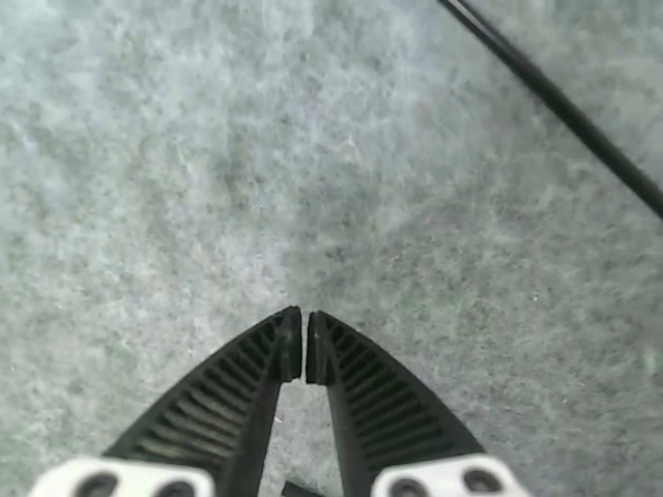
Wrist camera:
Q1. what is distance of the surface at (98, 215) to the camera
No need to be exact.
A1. Roughly 13 cm.

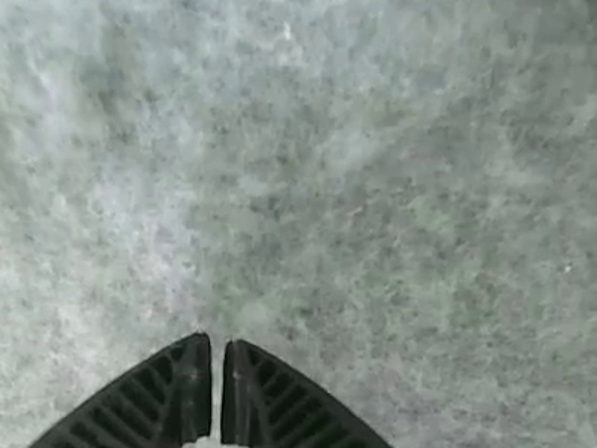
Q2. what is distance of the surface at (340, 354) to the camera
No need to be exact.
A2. Roughly 13 cm.

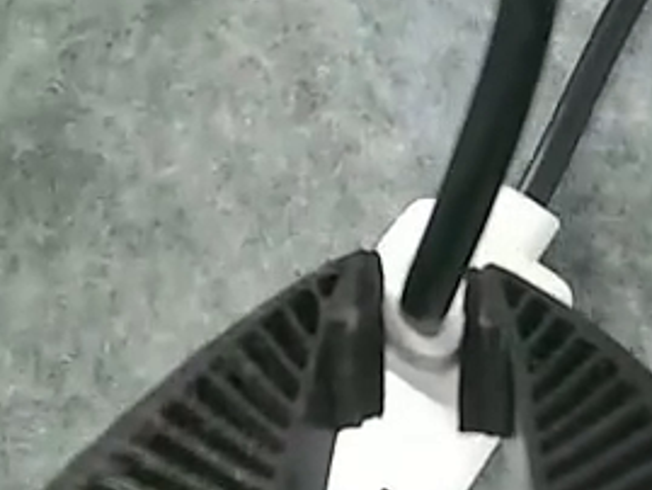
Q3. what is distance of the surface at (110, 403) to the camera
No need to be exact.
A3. Roughly 19 cm.

